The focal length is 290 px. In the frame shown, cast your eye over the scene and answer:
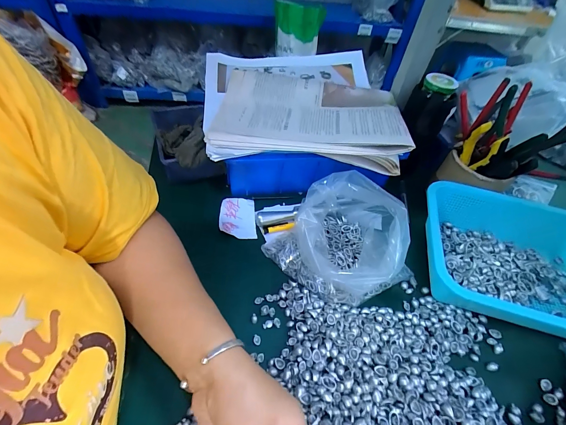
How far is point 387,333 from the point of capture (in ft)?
1.093

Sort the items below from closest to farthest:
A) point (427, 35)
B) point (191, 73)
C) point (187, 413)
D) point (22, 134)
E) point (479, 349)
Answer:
point (22, 134)
point (187, 413)
point (479, 349)
point (427, 35)
point (191, 73)

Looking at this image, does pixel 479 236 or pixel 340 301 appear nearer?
pixel 340 301

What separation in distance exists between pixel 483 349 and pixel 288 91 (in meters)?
0.473

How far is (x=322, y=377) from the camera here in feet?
0.966

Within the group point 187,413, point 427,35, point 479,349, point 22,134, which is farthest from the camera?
point 427,35

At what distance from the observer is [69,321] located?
0.585ft

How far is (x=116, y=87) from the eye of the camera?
215.2 centimetres

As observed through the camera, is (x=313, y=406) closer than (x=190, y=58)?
Yes

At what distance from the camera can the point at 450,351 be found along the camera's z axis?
334 mm

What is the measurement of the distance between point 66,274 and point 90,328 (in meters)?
0.043

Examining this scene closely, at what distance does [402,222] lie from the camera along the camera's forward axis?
1.083 feet

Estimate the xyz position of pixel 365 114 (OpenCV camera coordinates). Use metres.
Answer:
(0.127, -0.151, 0.439)

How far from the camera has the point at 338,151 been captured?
38.9 cm

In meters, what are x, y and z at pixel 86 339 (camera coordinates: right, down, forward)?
(-0.130, 0.084, 0.189)

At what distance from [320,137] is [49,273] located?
328 millimetres

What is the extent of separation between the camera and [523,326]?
36.8 cm

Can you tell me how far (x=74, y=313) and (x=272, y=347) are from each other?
0.204 metres

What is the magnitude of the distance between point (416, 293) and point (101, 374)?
0.358 metres

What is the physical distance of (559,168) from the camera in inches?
23.36

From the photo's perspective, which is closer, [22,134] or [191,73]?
[22,134]

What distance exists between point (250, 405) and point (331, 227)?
24.8cm

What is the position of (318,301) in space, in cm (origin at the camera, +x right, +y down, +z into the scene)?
(4.5, 11.1, 35.7)
